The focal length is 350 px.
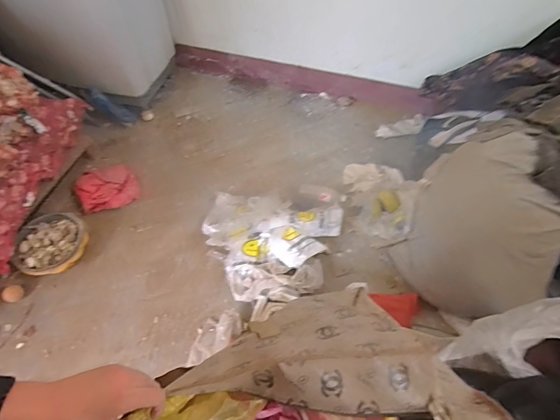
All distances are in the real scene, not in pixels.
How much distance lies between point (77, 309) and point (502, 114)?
180.5 centimetres

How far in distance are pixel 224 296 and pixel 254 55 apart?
4.157ft

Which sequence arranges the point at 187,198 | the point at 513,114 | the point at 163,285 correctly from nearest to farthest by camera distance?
the point at 513,114 → the point at 163,285 → the point at 187,198

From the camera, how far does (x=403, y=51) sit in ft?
5.420

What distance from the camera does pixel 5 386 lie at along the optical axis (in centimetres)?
38.5

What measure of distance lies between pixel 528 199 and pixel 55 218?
1.795 metres

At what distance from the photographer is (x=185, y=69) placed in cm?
198.2

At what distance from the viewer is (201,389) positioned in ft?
1.613

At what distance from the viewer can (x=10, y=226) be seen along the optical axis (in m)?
1.345

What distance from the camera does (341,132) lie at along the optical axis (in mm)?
1870

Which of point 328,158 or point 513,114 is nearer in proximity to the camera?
point 513,114

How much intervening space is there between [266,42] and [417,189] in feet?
3.473

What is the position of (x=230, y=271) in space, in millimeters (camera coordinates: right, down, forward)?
(-203, 251, 1460)

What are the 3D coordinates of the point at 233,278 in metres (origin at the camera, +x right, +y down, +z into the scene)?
(-0.191, 0.278, 1.447)

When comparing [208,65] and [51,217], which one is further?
[208,65]

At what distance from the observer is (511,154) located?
1.147m

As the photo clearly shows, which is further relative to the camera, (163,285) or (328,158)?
(328,158)

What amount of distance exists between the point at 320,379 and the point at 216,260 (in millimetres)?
1094

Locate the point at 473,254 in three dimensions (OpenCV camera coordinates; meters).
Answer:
(0.706, 0.160, 1.304)

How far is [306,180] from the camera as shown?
5.822 ft

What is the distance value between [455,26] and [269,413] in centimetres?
164.4

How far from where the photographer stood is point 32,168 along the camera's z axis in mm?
1435

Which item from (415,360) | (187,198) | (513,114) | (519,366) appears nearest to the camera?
(415,360)
